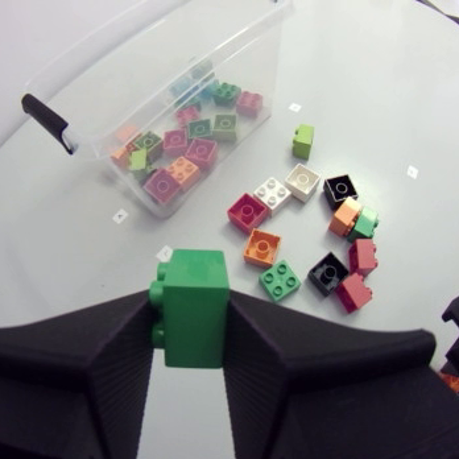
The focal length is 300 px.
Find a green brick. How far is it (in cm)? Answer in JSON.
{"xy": [280, 281], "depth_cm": 27.9}
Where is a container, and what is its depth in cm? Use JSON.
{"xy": [156, 92], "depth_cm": 20.8}
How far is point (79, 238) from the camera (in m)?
0.38
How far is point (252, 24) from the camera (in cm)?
23.1
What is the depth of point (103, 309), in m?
0.07
